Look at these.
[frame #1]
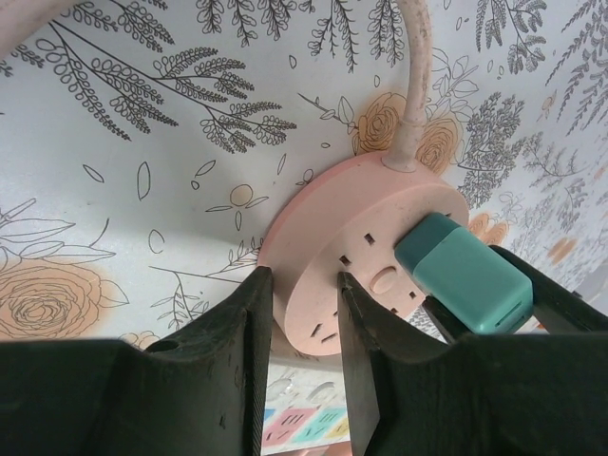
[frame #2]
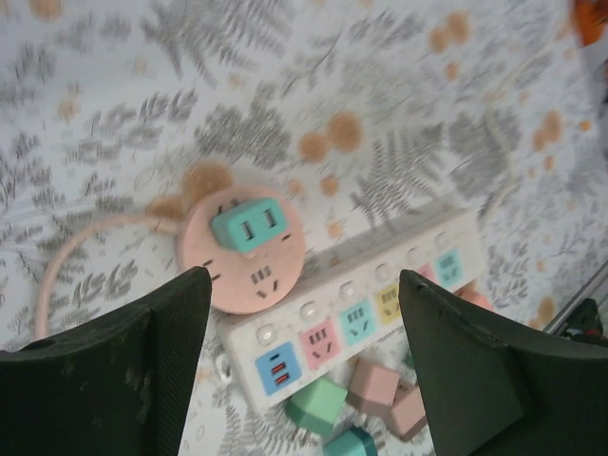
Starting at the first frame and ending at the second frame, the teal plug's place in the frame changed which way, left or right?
left
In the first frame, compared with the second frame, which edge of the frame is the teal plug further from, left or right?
left
